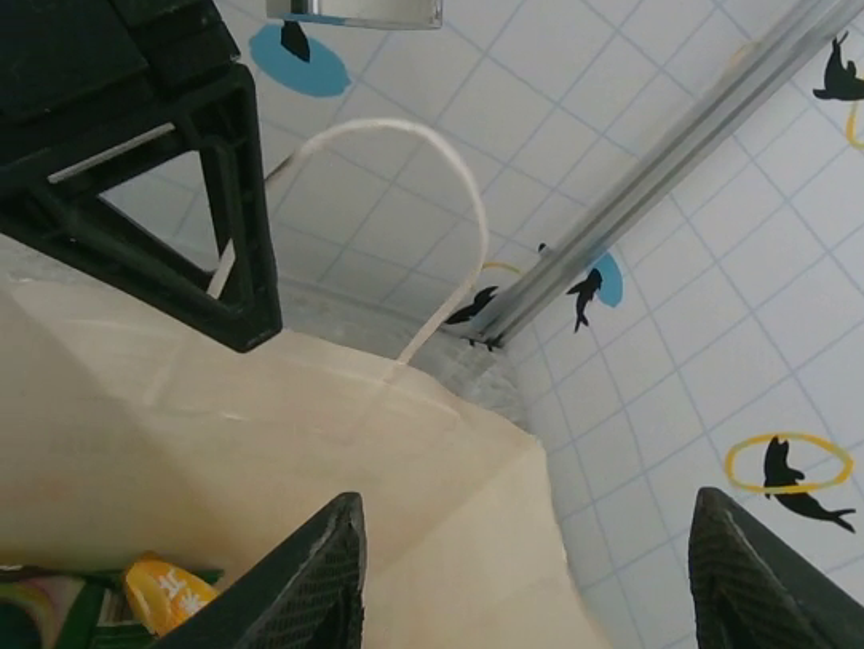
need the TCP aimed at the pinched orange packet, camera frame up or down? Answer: Down.
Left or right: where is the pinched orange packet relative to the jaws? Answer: Left.
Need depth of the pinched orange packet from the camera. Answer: Roughly 0.28 meters.
